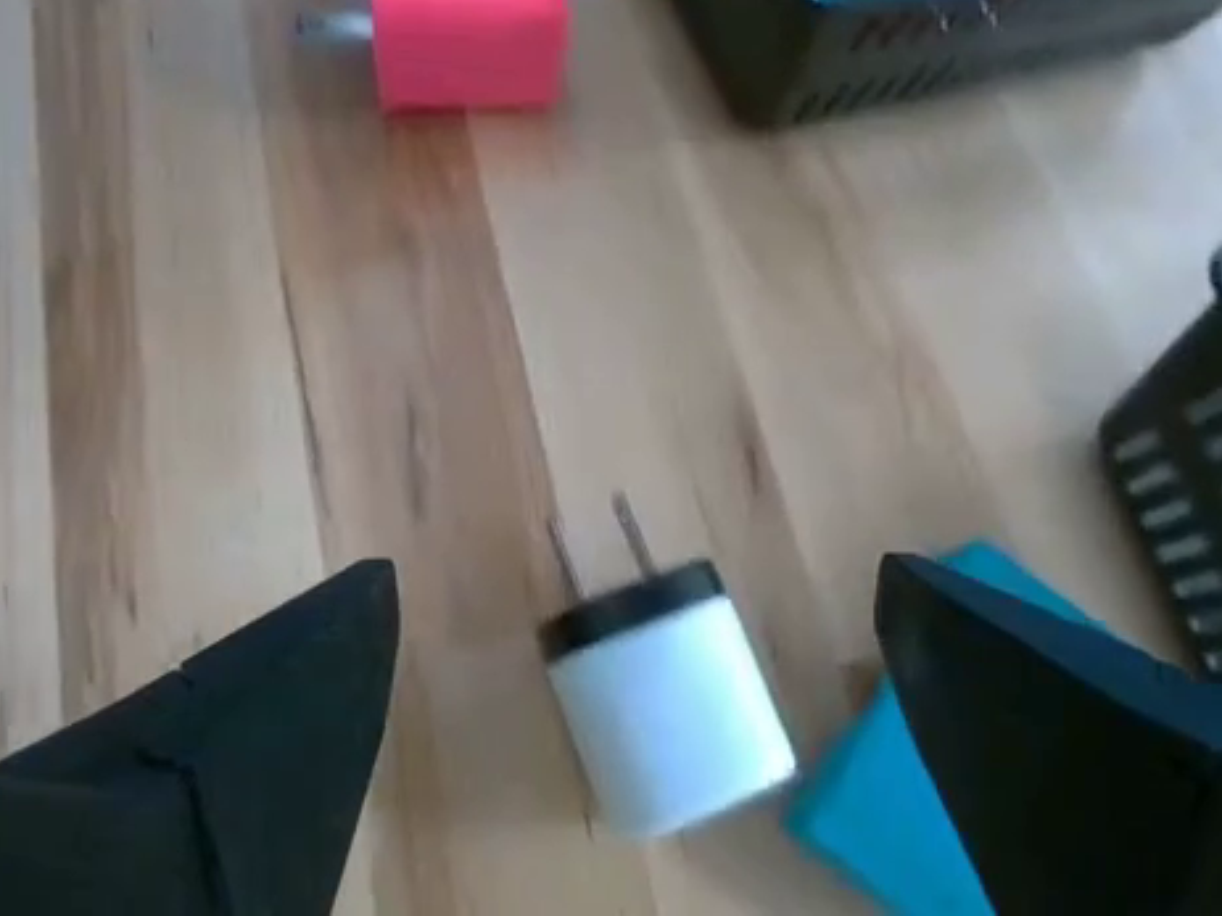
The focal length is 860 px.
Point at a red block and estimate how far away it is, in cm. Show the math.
Location: (471, 19)
Edges: (376, 38), (563, 38)
Size in pixels = 563 - 376 = 187 px
Real size ≈ 3.7 cm
Depth = focal length × real size / size in pixels = 860 × 3.7 / 187 = 17.0 cm
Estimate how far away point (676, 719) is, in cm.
12.2
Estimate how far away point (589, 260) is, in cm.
18.3
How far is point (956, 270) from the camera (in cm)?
19.5
